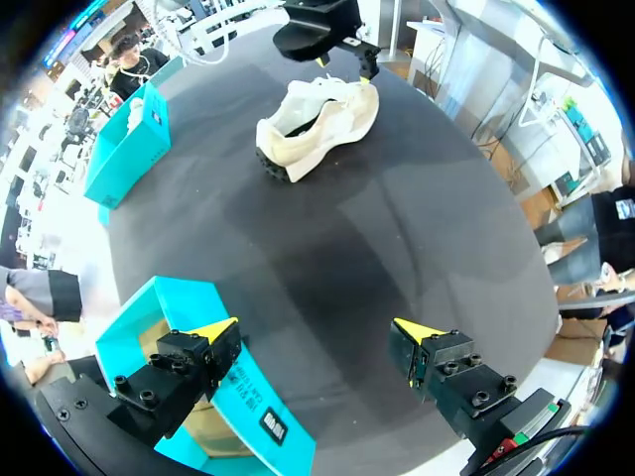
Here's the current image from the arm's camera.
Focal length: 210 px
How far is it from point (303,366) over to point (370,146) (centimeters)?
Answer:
41.7 centimeters
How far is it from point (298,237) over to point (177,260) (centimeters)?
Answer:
26.0 centimeters
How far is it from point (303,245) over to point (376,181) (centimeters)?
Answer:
17.2 centimeters
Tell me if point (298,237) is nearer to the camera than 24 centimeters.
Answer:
nope
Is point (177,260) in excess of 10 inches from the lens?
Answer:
yep
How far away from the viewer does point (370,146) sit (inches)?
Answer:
14.6 inches
